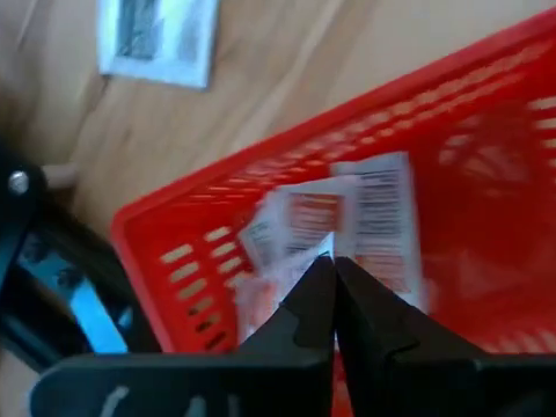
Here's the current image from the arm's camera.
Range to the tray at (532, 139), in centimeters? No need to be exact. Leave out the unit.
13

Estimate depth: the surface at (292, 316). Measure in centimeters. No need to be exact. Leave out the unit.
7

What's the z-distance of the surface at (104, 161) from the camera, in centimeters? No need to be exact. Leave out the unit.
19

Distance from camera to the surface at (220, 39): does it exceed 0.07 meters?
yes

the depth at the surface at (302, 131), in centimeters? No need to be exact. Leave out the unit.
10

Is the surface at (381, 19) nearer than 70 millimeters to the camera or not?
no

